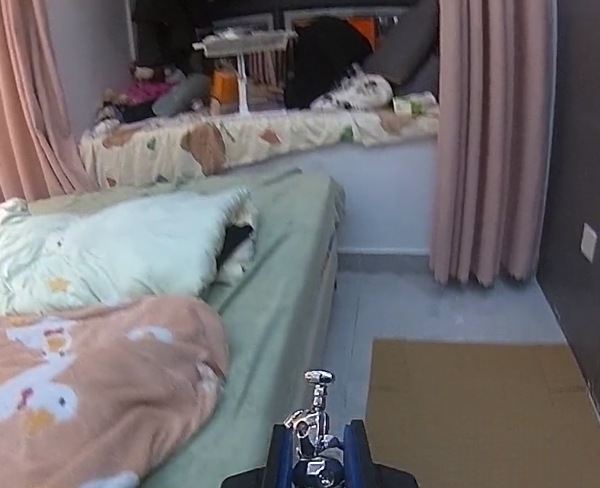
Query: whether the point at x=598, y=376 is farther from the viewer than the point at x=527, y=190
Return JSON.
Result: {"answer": false}
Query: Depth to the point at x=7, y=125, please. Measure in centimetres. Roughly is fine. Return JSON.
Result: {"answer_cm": 179}
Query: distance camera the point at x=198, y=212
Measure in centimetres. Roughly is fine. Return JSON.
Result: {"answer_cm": 108}
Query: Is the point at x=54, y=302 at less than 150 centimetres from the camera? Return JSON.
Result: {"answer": true}
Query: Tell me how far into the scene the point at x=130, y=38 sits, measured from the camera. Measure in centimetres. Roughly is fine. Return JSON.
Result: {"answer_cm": 248}
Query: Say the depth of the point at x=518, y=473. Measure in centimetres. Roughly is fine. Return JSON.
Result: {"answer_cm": 94}
